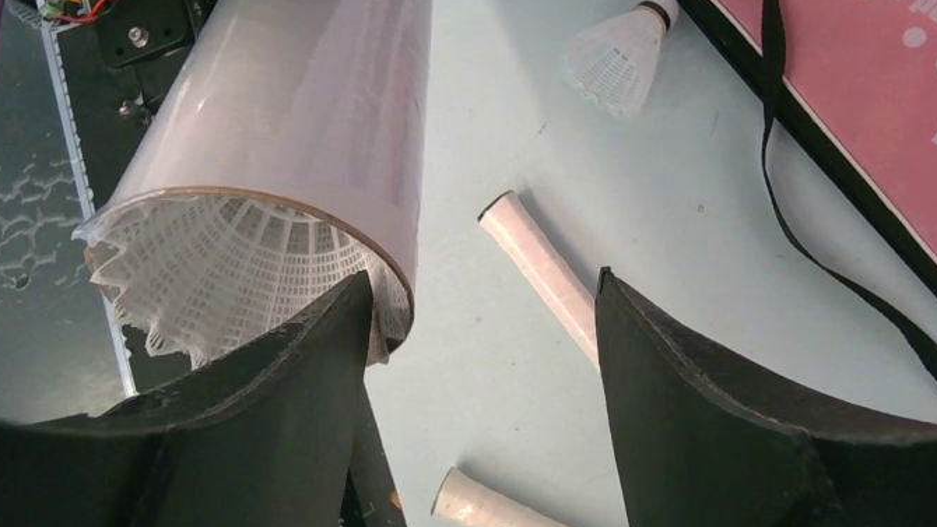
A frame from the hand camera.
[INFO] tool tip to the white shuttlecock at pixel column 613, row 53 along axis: 9 in.
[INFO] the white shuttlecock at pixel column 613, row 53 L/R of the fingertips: Right.
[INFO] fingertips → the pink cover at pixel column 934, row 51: 14 in.
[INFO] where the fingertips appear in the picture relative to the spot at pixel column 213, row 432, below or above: Above.
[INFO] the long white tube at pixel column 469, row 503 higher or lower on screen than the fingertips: Lower.
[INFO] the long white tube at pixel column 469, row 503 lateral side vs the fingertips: Left.
